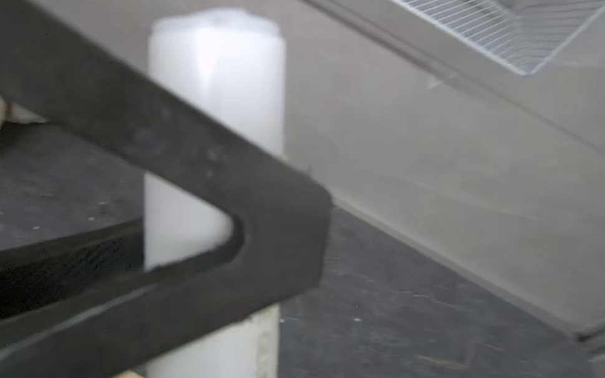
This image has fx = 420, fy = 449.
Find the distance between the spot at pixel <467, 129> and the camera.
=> It's about 58.5 cm away.
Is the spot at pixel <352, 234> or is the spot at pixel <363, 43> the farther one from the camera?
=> The farther one is the spot at pixel <352, 234>.
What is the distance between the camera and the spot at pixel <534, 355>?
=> Depth: 66.2 cm.
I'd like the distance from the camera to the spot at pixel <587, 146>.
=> The spot at pixel <587, 146> sits about 57.9 cm away.
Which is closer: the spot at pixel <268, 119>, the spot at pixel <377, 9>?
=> Looks like the spot at pixel <268, 119>.
